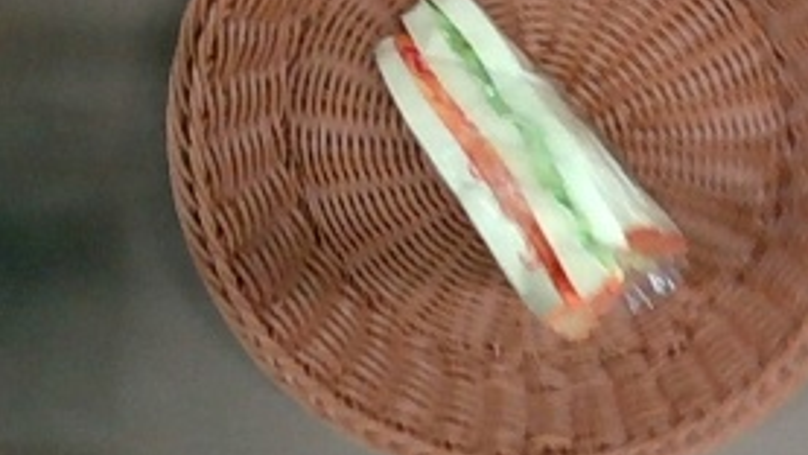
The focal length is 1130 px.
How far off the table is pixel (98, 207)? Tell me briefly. Measured up from the table, pixel (98, 207) is at 0 millimetres.
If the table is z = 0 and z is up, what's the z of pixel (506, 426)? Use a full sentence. Relative to the table, the height of pixel (506, 426) is 38 millimetres.
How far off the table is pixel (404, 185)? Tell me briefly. Measured up from the table, pixel (404, 185) is at 16 millimetres.
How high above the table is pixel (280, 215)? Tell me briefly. Pixel (280, 215) is 23 millimetres above the table.
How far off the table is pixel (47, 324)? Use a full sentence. Relative to the table, the height of pixel (47, 324) is 0 millimetres.
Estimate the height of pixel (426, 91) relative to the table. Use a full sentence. Relative to the table, the height of pixel (426, 91) is 59 millimetres.
